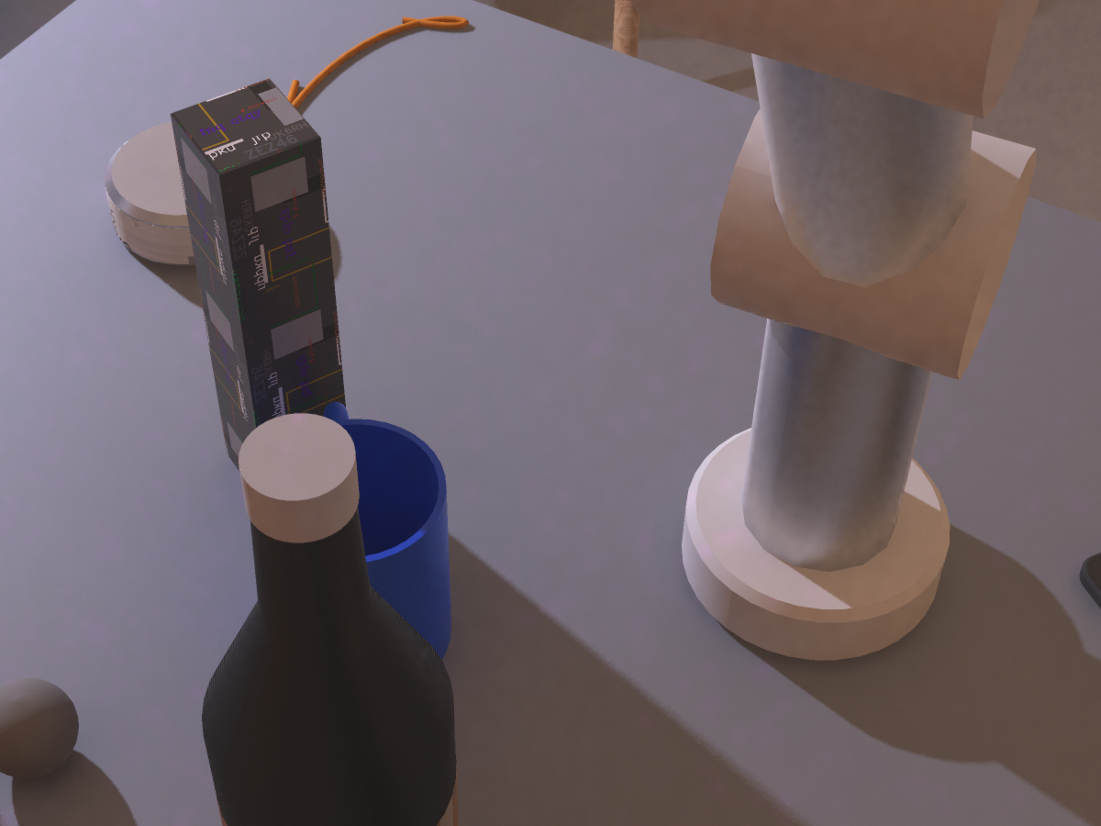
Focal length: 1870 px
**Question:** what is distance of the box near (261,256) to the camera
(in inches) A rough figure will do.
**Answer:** 29

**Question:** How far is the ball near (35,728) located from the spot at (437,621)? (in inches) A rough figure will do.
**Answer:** 7

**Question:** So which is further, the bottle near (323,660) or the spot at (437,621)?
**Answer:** spot at (437,621)

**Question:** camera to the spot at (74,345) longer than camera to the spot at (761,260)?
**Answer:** Yes

